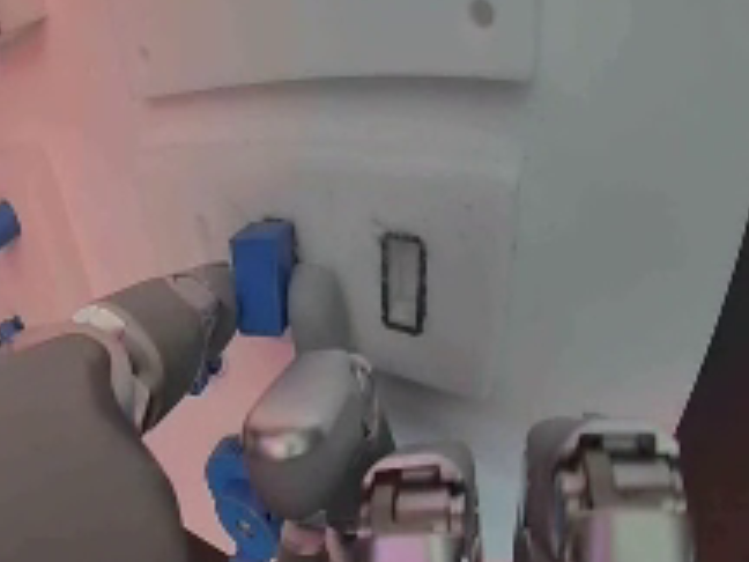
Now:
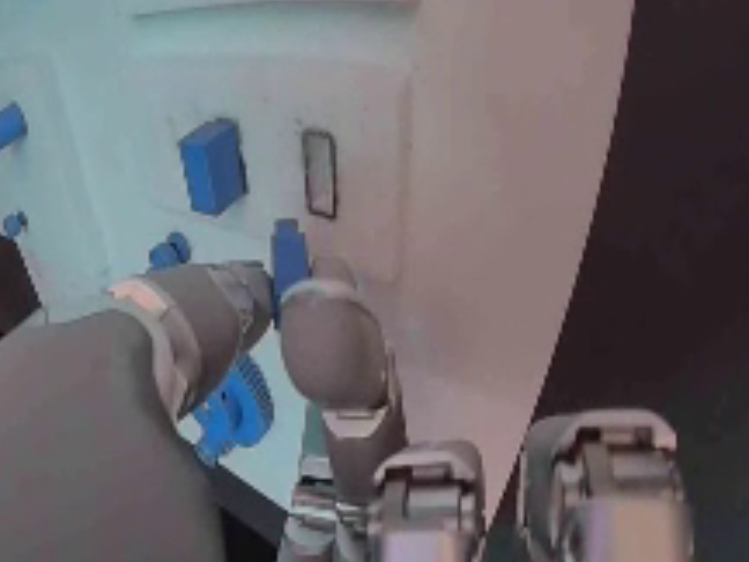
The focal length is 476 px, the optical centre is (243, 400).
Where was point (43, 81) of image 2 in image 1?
[37, 175]
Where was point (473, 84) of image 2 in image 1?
[594, 178]
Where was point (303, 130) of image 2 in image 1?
[383, 232]
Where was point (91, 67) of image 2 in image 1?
[97, 159]
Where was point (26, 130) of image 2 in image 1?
[19, 231]
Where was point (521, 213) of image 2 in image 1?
[639, 319]
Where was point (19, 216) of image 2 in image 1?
[13, 321]
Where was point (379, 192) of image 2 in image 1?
[477, 305]
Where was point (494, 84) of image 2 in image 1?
[619, 178]
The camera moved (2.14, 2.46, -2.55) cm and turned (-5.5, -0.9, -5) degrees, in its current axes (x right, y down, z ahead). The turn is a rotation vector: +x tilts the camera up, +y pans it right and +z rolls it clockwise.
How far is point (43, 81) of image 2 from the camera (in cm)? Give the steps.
Match in image 1: (37, 175)
Lens distortion: too large to triangulate
Estimated depth ≈ 19.9 cm
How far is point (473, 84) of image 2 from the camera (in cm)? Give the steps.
Match in image 1: (594, 178)
Lens distortion: too large to triangulate
Estimated depth ≈ 10.1 cm
